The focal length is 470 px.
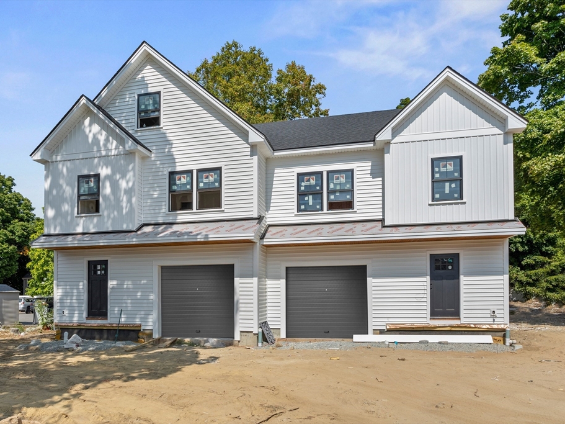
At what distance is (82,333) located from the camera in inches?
644

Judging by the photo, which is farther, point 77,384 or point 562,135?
point 562,135

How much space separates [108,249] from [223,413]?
10.5m

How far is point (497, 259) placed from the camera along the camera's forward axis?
1431 cm

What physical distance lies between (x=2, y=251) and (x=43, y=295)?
5.07 metres

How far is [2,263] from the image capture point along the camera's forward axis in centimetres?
4010

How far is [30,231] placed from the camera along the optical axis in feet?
143

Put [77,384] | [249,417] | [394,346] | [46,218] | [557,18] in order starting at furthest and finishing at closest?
[557,18], [46,218], [394,346], [77,384], [249,417]

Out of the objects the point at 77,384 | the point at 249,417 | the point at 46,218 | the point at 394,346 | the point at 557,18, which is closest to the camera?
the point at 249,417

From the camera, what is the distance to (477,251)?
47.4 feet

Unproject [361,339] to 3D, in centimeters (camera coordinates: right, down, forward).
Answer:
(247, 398, 1467)

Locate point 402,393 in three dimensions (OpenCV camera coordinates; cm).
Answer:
(226, 342, 890)

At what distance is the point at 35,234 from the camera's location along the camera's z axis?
43500 mm

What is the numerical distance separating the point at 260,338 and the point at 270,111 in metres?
21.1

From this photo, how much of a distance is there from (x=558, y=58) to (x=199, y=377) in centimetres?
1851

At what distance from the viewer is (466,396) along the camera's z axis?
8710mm

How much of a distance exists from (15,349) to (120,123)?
848 cm

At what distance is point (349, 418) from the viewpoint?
23.9 ft

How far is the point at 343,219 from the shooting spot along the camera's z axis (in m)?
16.0

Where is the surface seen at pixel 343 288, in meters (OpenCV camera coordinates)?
(2.06, 2.56, 15.78)

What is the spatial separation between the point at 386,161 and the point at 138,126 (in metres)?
8.90

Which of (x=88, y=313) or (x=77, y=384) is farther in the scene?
(x=88, y=313)

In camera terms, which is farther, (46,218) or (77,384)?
(46,218)
